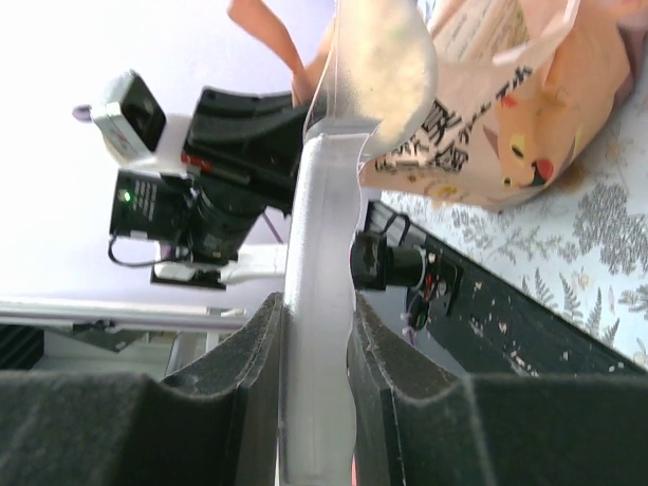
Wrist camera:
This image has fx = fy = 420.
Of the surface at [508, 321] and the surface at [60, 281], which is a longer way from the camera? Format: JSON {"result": "surface at [60, 281]"}
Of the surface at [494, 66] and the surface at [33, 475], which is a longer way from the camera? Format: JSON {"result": "surface at [494, 66]"}
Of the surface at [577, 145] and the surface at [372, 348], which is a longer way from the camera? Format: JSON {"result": "surface at [577, 145]"}
